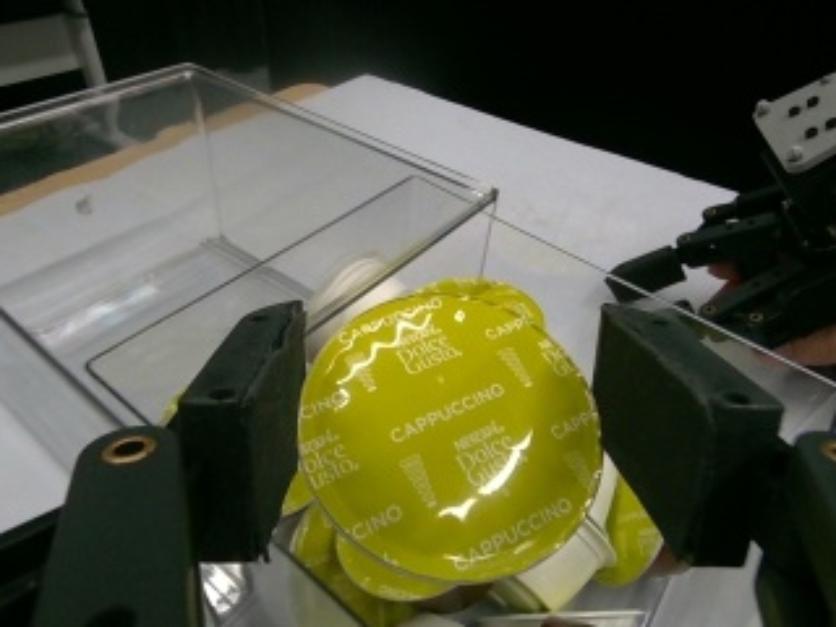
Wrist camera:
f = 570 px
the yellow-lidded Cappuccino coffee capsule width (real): 43 millimetres
